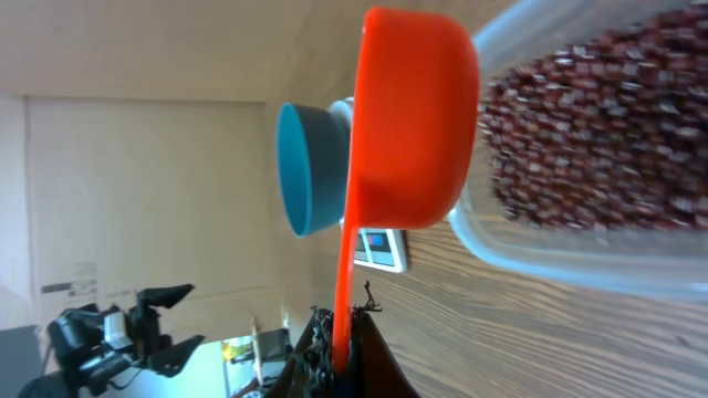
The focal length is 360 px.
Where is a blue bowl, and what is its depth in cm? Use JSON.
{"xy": [311, 137], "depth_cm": 37.9}
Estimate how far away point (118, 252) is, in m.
1.027
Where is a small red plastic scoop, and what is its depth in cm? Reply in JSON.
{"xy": [416, 94], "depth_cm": 9.0}
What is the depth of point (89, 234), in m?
1.002
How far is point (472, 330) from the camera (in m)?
0.316
